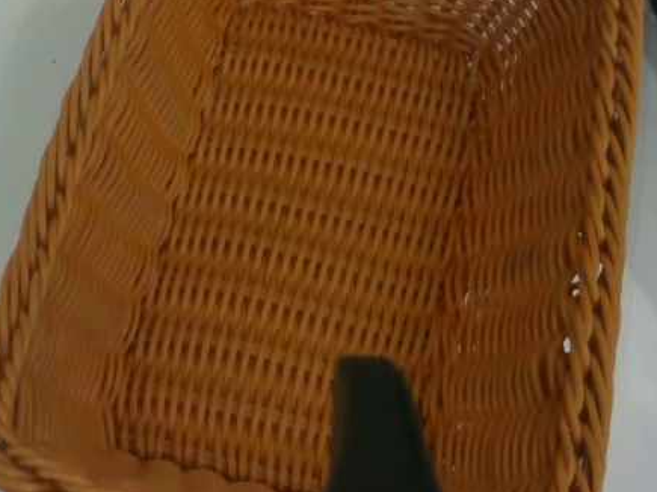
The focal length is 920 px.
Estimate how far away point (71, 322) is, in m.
0.38
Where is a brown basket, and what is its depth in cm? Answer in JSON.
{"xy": [343, 136], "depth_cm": 47.5}
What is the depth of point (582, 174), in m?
0.37
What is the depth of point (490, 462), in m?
0.36
